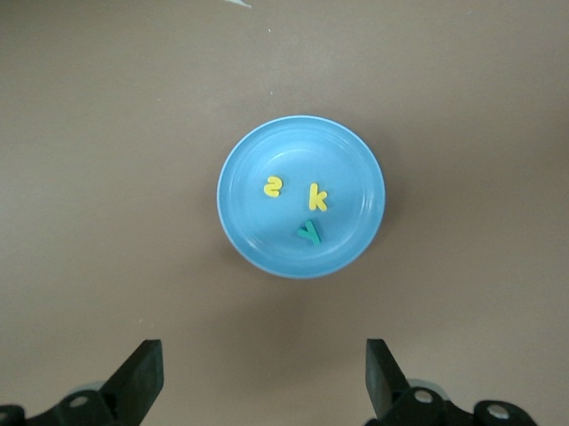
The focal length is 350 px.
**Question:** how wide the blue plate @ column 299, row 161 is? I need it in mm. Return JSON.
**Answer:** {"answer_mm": 197}

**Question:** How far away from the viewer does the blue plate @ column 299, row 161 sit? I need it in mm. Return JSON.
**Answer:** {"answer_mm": 411}

